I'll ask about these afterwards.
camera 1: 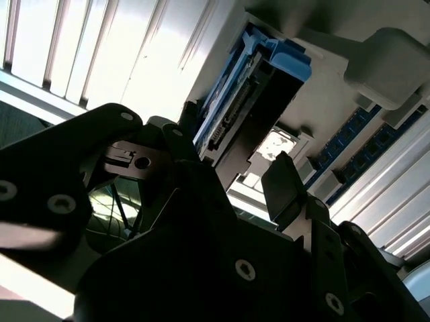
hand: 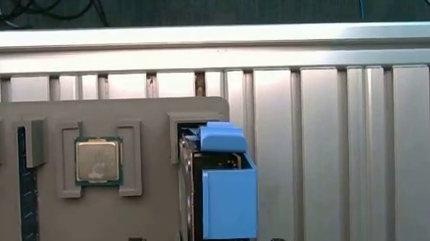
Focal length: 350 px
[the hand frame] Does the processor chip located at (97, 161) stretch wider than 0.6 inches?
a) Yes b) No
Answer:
a
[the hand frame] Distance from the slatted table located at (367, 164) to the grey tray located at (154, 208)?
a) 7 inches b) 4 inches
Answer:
a
